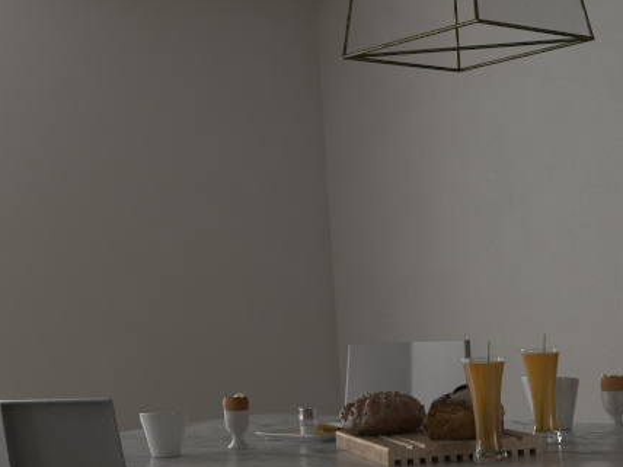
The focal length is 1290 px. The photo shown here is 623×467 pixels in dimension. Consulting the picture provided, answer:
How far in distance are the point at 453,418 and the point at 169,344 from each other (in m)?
3.65

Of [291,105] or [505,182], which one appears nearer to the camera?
[505,182]

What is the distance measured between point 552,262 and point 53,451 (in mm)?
3884

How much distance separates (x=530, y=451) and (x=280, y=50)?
14.2 ft

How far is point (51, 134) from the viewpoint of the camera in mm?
5359

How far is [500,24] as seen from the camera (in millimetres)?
2034

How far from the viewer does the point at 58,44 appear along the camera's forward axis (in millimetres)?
5424

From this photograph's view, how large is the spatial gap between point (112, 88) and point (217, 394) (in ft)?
4.76

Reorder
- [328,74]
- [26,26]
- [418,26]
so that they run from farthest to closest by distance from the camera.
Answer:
1. [328,74]
2. [418,26]
3. [26,26]

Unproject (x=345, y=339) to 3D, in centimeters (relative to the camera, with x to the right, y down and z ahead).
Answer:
(17, 52, 632)

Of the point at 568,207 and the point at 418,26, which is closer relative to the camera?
the point at 568,207

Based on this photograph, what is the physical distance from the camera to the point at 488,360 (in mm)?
2033

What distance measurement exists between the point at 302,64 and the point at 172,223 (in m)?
1.15

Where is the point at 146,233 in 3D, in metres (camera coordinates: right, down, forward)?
(-0.72, 0.00, 5.64)

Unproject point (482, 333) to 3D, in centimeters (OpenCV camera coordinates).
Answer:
(75, 44, 568)

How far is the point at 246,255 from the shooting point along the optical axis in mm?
6015

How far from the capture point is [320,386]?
6.26 metres

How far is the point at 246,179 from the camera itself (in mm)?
6057

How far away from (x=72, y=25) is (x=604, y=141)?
2.28 m

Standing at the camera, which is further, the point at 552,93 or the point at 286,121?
the point at 286,121

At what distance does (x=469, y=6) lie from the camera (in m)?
5.72

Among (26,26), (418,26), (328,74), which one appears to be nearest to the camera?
(26,26)

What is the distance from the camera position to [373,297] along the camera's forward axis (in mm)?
6176
